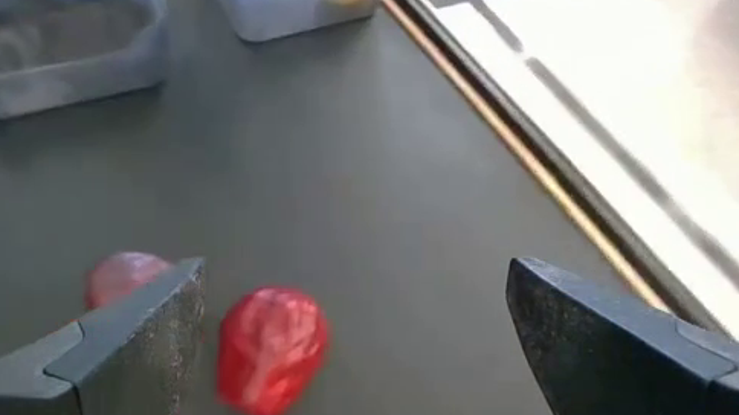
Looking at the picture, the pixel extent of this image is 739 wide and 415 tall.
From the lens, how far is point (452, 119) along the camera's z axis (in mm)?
544

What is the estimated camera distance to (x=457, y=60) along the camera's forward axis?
57.9 cm

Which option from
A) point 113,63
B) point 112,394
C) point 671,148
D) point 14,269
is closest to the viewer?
point 112,394

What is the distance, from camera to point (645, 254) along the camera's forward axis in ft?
1.575

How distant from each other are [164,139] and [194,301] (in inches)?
16.15

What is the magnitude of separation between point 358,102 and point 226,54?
0.509ft

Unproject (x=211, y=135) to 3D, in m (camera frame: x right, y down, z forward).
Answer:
(-0.156, -0.071, 0.474)

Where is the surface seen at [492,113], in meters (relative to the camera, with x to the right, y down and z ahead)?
(0.132, -0.103, 0.555)

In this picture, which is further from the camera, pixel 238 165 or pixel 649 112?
pixel 649 112

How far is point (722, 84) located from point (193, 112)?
2.359 metres

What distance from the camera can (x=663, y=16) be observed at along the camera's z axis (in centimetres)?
234.4

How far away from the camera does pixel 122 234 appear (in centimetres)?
40.6

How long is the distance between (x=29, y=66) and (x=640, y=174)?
1840mm

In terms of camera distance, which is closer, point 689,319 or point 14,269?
point 14,269

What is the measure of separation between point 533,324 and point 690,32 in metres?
2.720

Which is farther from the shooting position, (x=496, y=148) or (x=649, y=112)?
(x=649, y=112)

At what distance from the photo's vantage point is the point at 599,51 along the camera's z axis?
212.9 cm

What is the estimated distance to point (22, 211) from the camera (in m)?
0.398

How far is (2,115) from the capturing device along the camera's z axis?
0.428m

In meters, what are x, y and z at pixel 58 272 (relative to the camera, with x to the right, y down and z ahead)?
(-0.252, 0.053, 0.379)

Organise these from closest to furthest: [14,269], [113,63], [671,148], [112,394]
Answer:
[112,394], [14,269], [113,63], [671,148]

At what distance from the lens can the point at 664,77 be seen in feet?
6.926

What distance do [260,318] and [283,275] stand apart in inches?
3.52
